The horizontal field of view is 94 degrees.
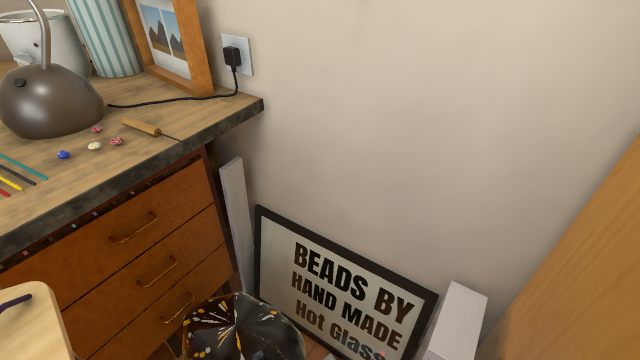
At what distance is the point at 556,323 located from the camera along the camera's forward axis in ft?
1.263

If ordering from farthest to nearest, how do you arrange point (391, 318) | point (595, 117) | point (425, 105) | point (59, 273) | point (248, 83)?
point (391, 318), point (248, 83), point (59, 273), point (425, 105), point (595, 117)

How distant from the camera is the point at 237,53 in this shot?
2.220ft

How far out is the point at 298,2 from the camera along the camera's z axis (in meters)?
0.555

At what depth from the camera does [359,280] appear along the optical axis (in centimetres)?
86.5

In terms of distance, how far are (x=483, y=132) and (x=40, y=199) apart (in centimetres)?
68.1

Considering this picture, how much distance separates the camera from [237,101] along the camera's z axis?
71.3cm

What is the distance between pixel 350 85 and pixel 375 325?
696 mm

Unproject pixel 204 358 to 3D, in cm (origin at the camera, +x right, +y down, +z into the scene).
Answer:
(-24.2, 37.4, 63.3)

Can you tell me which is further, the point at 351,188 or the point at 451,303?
the point at 351,188

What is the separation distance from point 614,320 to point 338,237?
621 millimetres

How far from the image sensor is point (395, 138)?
0.590 metres

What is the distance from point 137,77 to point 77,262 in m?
0.505

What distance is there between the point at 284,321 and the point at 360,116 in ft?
1.591

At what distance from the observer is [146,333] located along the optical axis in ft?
2.668

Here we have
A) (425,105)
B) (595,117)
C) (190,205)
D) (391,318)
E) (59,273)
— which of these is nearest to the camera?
(595,117)

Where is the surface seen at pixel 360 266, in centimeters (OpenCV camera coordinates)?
(11.2, 23.9, 83.6)

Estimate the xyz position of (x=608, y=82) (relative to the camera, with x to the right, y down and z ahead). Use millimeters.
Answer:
(363, -123, 380)

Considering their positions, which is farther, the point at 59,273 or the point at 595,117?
the point at 59,273

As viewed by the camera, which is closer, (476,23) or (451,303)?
(476,23)

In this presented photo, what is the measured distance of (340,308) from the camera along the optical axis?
953 millimetres

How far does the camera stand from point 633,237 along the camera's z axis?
29.7 cm

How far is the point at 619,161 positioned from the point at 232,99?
0.704m
